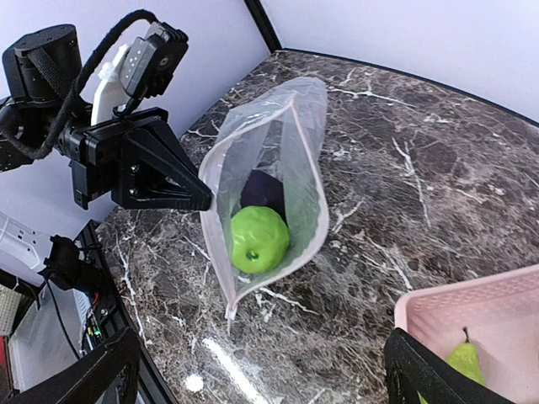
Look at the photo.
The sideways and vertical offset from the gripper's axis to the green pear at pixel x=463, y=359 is 20.6 centimeters to the right and 15.1 centimeters down.
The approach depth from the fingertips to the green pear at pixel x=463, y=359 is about 6.3 centimeters.
